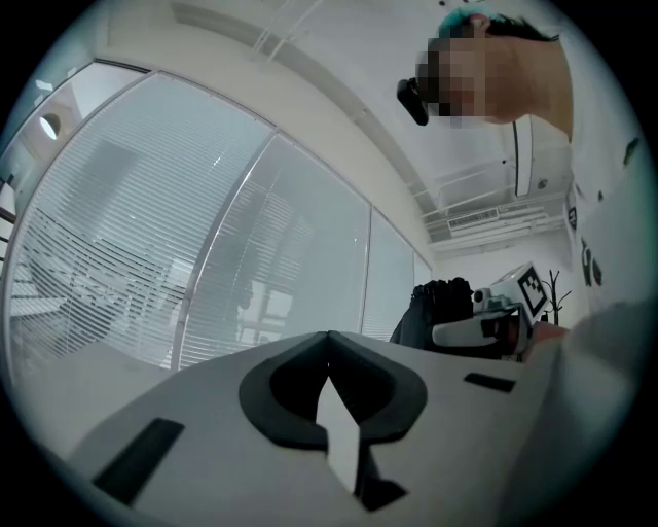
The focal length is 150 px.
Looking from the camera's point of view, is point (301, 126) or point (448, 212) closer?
point (301, 126)

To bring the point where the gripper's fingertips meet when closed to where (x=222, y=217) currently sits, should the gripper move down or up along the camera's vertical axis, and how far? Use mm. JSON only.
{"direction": "up", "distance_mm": 267}

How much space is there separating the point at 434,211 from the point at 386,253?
2097 mm

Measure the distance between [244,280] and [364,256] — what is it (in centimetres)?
96.8

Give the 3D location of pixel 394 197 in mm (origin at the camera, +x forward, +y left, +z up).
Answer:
(2051, -940, 933)

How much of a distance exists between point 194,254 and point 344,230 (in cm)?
100.0

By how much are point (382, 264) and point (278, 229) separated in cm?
107.6

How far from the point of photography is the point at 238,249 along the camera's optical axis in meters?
0.689

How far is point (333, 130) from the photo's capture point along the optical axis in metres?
1.391

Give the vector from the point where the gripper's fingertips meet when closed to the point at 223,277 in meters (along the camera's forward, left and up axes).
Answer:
(0.515, 0.488, -0.019)

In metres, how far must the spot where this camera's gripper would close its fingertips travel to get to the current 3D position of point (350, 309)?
1.052

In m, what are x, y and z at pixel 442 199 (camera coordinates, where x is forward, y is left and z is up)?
(2.390, -2.104, 1.160)

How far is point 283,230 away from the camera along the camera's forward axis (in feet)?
2.849

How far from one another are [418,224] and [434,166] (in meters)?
1.087

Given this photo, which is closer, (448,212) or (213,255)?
(213,255)

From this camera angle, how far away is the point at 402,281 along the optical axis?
1748 millimetres

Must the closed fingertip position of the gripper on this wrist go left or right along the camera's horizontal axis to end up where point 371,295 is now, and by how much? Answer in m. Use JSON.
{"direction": "right", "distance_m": 0.356}

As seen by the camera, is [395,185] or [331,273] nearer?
[331,273]

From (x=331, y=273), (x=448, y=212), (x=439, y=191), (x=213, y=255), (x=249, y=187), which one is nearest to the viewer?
(x=213, y=255)

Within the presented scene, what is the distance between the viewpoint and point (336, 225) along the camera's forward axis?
1.164 metres

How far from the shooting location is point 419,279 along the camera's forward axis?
221.0cm

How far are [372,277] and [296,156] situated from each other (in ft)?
3.811

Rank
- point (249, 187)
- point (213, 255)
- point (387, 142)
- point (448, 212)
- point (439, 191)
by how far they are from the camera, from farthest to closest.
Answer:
point (448, 212)
point (439, 191)
point (387, 142)
point (249, 187)
point (213, 255)

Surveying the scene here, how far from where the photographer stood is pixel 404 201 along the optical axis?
2.330 meters

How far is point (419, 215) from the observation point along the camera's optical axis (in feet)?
9.329

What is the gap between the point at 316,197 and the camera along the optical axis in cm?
107.9

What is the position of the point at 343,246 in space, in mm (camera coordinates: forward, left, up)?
(1178, -113, 116)
